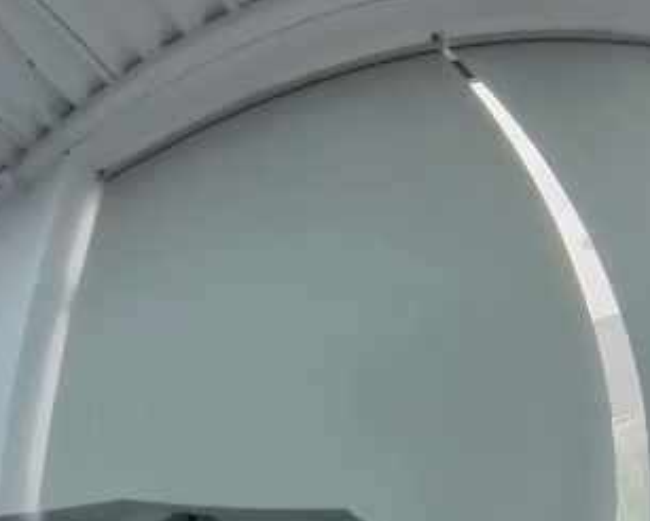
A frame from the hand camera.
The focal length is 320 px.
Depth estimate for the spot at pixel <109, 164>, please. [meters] 1.48 metres
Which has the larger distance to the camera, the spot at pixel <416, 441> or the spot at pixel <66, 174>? the spot at pixel <66, 174>
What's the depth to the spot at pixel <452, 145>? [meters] 1.08 metres
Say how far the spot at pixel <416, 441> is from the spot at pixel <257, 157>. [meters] 1.06 metres
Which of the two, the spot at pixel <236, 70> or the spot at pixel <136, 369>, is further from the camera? the spot at pixel <236, 70>
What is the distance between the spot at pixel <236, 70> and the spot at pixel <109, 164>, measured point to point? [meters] 0.80 metres
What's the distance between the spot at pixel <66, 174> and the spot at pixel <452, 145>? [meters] 1.62 metres
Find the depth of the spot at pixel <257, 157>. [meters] 1.23 metres
